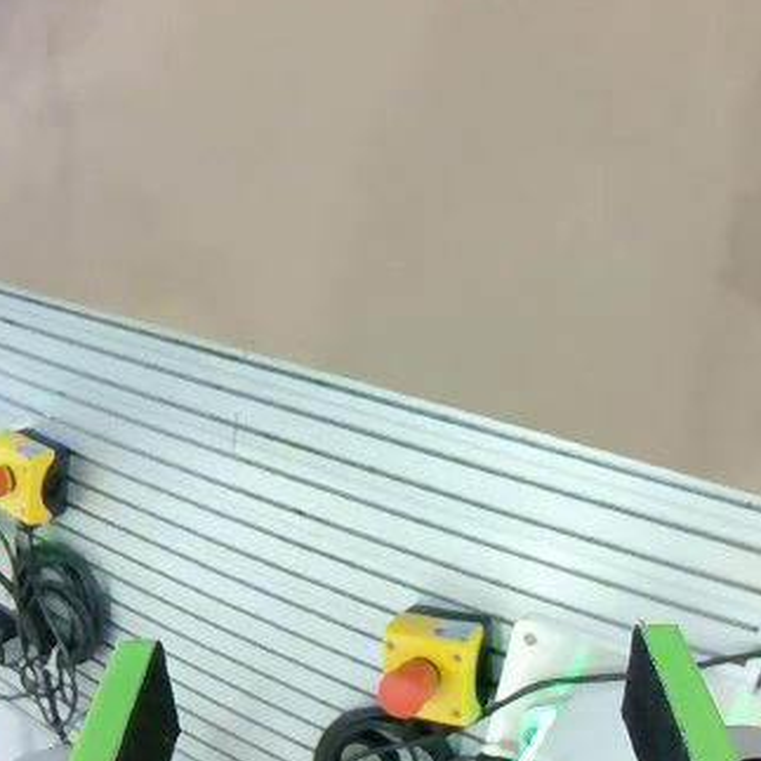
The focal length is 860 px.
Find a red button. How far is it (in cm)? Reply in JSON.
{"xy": [411, 684], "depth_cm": 61.8}
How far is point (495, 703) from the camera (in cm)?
68.0
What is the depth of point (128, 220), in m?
0.603
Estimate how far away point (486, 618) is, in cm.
68.0
